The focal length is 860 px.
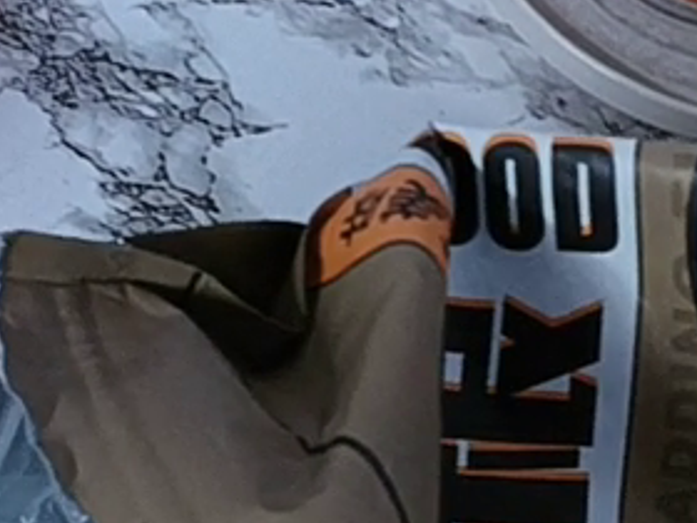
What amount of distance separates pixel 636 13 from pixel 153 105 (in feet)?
0.536

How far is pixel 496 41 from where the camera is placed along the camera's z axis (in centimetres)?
27.7

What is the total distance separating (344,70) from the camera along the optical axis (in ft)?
0.902

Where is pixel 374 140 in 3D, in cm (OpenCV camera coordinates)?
(0.8, -3.8, 26.6)

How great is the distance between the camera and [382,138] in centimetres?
26.6

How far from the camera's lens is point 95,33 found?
0.284 m

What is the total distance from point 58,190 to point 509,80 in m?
0.150

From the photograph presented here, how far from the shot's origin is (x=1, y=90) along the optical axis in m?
0.277

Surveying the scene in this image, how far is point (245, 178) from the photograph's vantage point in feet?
0.862

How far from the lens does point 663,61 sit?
261 millimetres

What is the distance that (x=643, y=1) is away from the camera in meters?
0.269

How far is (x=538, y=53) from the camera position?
0.260 meters

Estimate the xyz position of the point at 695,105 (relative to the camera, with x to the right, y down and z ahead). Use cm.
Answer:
(10.6, -4.6, 24.3)

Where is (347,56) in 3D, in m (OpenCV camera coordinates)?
(0.000, -0.067, 0.277)

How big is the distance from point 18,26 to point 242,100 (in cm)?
9.2
